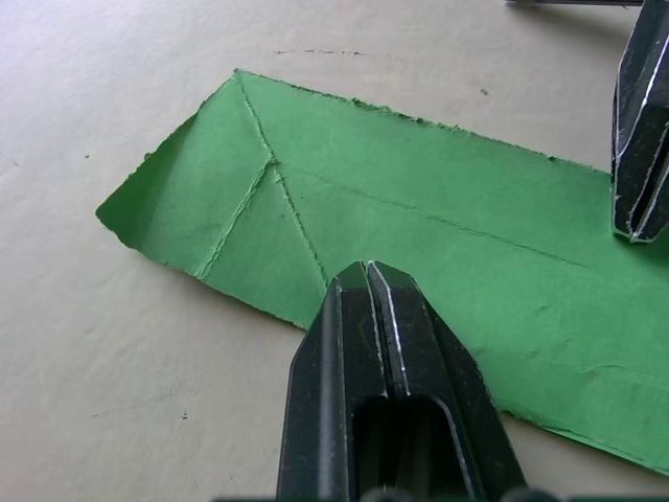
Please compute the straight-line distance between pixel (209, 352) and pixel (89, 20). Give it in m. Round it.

0.15m

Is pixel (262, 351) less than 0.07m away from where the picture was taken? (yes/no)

no

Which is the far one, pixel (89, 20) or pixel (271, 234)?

pixel (89, 20)

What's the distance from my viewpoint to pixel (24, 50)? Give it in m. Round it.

0.16m

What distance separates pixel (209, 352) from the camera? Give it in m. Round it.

0.10m

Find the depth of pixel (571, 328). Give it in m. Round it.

0.10m

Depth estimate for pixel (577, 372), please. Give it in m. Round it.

0.09m

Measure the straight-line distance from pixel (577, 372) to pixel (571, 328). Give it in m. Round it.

0.01m

